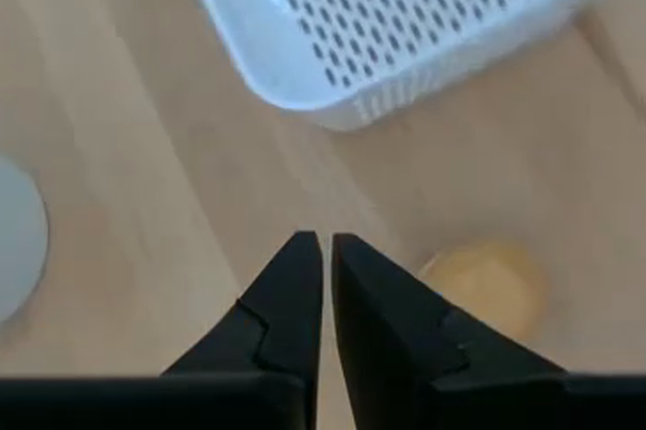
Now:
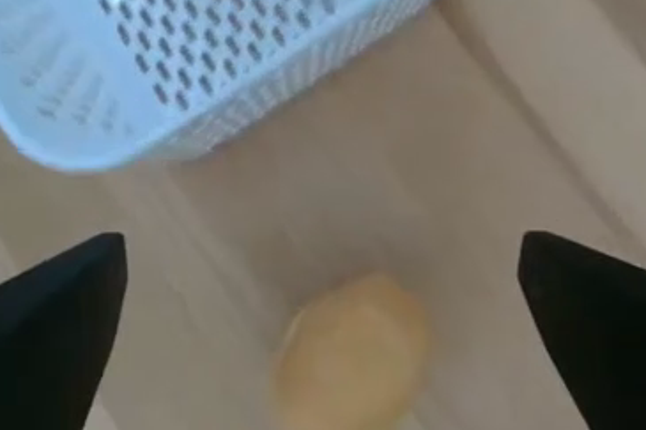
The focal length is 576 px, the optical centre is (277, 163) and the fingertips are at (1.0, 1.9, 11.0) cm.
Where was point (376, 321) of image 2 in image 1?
[498, 271]
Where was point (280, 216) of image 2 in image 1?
[418, 184]
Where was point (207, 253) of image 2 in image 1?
[355, 207]
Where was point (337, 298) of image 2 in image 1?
[463, 253]
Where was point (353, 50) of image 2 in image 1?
[496, 53]
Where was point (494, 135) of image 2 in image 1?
[618, 139]
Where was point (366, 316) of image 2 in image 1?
[489, 266]
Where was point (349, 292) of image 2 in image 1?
[475, 248]
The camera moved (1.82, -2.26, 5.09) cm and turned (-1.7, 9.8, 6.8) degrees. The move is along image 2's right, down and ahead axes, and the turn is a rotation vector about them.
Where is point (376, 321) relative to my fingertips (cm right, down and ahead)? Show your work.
In image 1: (498, 271)
Lens distortion: small
Without the rotation = (498, 271) rotated by (1.7, -9.8, -6.8) degrees = (400, 229)
Shift in y = 229 - 321 = -92 px
Pixels from centre = 229 - 163 = 66 px
Depth = (focal length · move down - pixels from centre · move ahead) / shift = (576 · (-2.26) - 66 · 5.09) / (-92) = (-1301.76 - 335.94) / (-92) = -1637.7 / (-92) = 17.8 cm
Right of the camera = (x - centre x) · depth / focal length = (376 - 277) · 17.8 / 576 = 3.1 cm
Down from the camera = (y - centre y) · depth / focal length = (321 - 163) · 17.8 / 576 = 4.9 cm
Offset = (right, down, depth) - fingertips = (3.1, 4.9, 17.8) - (1.0, 1.9, 11.0) = (2.1, 3.0, 6.8) cm
Between the fingers? no
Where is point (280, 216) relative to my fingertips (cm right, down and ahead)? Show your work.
In image 1: (418, 184)
Lens distortion: small
Without the rotation = (418, 184) rotated by (1.7, -9.8, -6.8) degrees = (317, 156)
Shift in y = 156 - 216 = -60 px
Pixels from centre = 156 - 163 = -7 px
Depth = (focal length · move down - pixels from centre · move ahead) / shift = (576 · (-2.26) - (-7) · 5.09) / (-60) = (-1301.76 - (-35.63)) / (-60) = -1266.13 / (-60) = 21.1 cm
Right of the camera = (x - centre x) · depth / focal length = (280 - 277) · 21.1 / 576 = 0.1 cm
Down from the camera = (y - centre y) · depth / focal length = (216 - 163) · 21.1 / 576 = 1.9 cm
Offset = (right, down, depth) - fingertips = (0.1, 1.9, 21.1) - (1.0, 1.9, 11.0) = (-0.9, 0.0, 10.1) cm
Between the fingers? no
